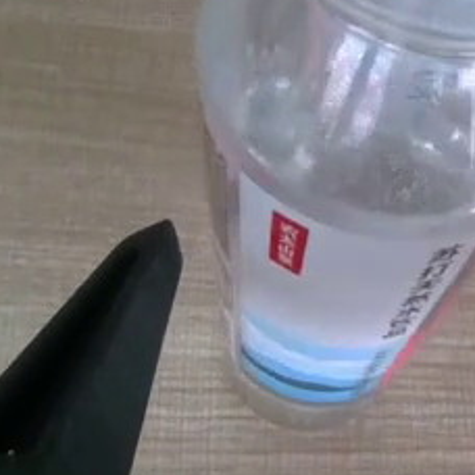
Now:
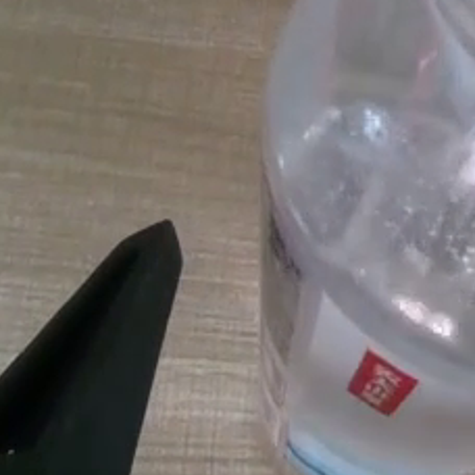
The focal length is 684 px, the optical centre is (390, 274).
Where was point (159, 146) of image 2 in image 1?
[126, 121]
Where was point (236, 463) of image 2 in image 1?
[205, 392]
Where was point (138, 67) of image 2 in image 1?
[104, 50]
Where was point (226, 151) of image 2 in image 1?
[186, 123]
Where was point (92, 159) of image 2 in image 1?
[65, 133]
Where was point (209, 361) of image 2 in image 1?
[178, 306]
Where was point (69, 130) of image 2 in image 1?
[43, 107]
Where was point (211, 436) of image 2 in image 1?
[182, 370]
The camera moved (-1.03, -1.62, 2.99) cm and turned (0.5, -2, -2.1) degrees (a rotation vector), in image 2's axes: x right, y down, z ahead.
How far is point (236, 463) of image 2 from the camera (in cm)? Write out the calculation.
Match in image 1: (205, 392)
Lens distortion: small
With the camera's turn undone = (205, 392) rotated by (-0.5, 2, 2.1) degrees = (226, 391)
Parallax in y = 391 − 463 = -72 px
Pixels from centre = 391 − 274 = 117 px
Depth = (focal length × move down − pixels from centre × move ahead) ÷ parallax = (684 × (-1.62) − 117 × 2.99) ÷ (-72) = (-1108.08 − 349.83) ÷ (-72) = -1457.91 ÷ (-72) = 20.2 cm
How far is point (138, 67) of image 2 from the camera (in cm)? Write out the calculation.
Match in image 1: (104, 50)
Lens distortion: small
With the camera's turn undone = (104, 50) rotated by (-0.5, 2, 2.1) degrees = (141, 50)
Parallax in y = 50 − 67 = -17 px
Pixels from centre = 50 − 274 = -224 px
Depth = (focal length × move down − pixels from centre × move ahead) ÷ parallax = (684 × (-1.62) − (-224) × 2.99) ÷ (-17) = (-1108.08 − (-669.76)) ÷ (-17) = -438.32 ÷ (-17) = 25.8 cm
